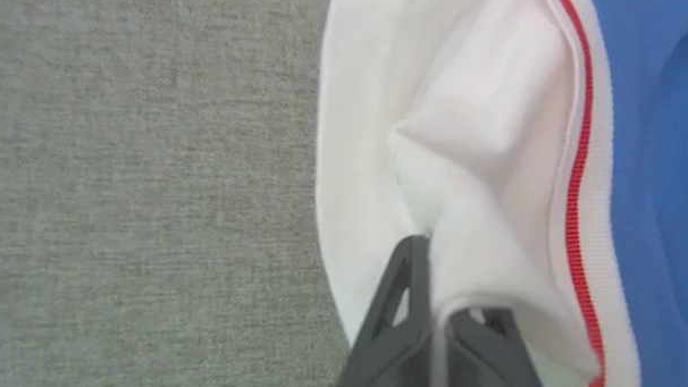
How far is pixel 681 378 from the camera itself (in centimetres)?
13.0

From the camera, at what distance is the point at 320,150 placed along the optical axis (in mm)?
131

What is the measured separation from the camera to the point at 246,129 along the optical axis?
144 mm

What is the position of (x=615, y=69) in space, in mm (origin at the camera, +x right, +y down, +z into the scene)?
(73, -34, 140)

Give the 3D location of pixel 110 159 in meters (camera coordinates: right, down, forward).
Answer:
(-0.052, -0.008, 0.141)

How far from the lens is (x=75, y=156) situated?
14.0 cm

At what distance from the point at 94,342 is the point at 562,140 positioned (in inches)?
4.55

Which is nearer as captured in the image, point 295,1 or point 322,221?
point 322,221

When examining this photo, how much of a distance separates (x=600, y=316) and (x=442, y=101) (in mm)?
63

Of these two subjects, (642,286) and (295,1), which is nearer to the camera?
(642,286)

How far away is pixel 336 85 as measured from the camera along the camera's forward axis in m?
0.134

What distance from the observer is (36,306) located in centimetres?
13.3

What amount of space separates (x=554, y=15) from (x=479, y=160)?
52 mm

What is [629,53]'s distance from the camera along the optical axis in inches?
5.65

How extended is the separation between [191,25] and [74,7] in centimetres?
2.7

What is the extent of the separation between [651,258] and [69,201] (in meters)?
0.140

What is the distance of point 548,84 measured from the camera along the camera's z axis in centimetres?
13.4

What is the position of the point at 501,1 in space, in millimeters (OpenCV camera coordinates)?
(41, -51, 142)

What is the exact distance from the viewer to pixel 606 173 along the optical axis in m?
0.136

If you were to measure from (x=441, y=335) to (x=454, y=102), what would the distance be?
0.209 feet
